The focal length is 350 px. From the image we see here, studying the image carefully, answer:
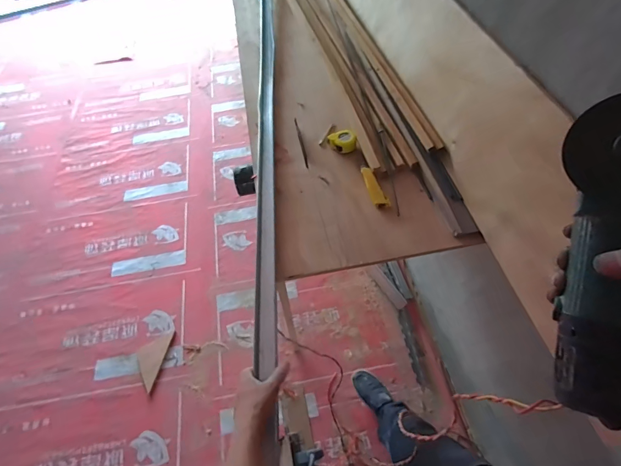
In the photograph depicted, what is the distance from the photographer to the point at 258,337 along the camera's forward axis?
2.534 feet

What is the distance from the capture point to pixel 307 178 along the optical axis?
1.020 m

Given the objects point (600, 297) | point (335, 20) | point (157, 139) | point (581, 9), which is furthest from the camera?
point (157, 139)

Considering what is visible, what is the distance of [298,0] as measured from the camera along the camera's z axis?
164.9 centimetres

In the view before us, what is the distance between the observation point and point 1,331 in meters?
1.770

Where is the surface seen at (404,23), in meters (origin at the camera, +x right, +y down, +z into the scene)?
(0.317, -0.709, 1.172)

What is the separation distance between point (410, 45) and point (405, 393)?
1295mm

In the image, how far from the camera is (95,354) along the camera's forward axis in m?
1.667

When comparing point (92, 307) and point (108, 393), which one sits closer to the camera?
point (108, 393)

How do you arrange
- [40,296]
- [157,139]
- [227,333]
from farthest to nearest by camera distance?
[157,139] > [40,296] > [227,333]

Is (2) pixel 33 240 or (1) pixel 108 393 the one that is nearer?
(1) pixel 108 393

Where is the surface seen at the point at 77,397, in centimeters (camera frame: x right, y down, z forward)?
(-103.7, 73.0, 155.7)

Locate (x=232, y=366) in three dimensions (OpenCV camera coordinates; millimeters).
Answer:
(-356, 601, 1605)

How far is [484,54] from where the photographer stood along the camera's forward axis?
2.717ft

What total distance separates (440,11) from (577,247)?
932mm

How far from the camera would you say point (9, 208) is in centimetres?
222.8

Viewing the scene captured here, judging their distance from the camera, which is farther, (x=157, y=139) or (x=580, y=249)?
(x=157, y=139)

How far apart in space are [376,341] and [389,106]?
1.028m

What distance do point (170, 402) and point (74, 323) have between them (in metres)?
0.707

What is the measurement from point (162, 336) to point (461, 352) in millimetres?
1327

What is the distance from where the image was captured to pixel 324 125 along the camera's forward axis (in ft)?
3.739

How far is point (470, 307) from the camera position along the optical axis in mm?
1199

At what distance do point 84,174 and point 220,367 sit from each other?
169.7 centimetres
